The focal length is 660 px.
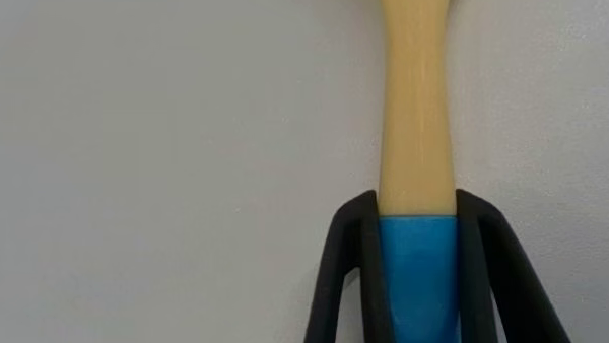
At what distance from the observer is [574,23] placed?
123 mm

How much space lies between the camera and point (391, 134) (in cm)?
12.0

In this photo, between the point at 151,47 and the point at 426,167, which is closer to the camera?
the point at 426,167

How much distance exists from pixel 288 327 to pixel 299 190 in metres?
0.026

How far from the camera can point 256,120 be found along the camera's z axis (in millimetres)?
130

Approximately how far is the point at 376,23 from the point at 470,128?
28mm

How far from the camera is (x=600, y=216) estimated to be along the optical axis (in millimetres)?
113

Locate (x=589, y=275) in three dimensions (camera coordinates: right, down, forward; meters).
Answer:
(0.051, 0.018, 0.111)

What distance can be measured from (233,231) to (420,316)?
0.039 meters

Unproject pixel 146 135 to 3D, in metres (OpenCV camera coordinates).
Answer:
(-0.030, -0.007, 0.133)

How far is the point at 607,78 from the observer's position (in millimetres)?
119

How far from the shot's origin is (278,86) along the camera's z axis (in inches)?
5.14

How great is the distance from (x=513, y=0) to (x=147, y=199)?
0.262 ft

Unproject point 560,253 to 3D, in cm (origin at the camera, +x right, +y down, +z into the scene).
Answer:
(4.6, 1.5, 11.3)

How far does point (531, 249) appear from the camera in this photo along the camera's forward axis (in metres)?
0.114

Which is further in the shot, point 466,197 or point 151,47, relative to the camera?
point 151,47

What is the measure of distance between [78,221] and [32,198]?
1.1 centimetres

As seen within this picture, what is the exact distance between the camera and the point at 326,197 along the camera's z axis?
0.123 metres

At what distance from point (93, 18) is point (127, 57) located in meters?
0.011

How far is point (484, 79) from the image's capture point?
12.4 cm
